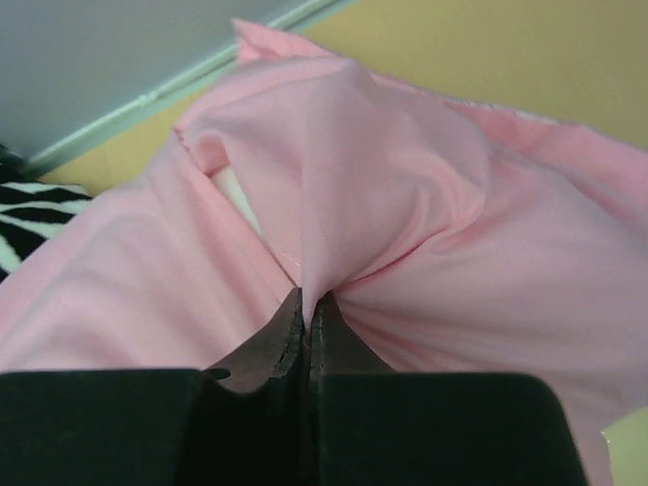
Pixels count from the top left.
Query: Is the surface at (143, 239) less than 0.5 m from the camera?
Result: yes
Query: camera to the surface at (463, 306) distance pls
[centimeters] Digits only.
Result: 18.1
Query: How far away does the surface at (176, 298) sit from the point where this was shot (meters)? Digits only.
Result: 0.230
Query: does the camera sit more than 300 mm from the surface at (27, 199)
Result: yes
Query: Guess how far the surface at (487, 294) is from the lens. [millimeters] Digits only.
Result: 182
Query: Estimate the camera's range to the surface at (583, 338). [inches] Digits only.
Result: 7.1
